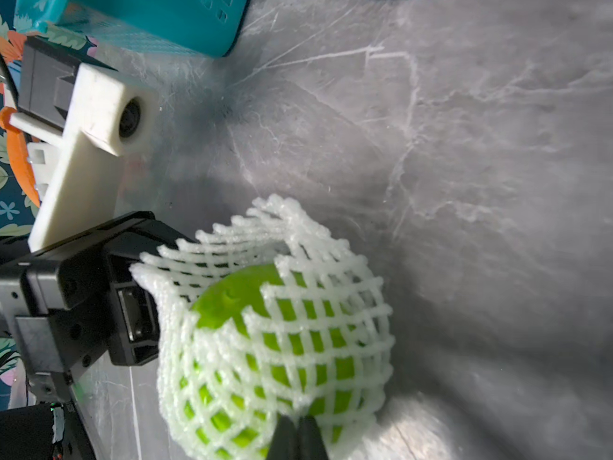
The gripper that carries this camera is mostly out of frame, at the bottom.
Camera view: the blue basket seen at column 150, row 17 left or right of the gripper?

left

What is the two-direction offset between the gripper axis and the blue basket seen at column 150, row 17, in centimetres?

left by 8.6, then up by 12.3

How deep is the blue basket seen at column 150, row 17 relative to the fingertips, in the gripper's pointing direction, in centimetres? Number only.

16.6

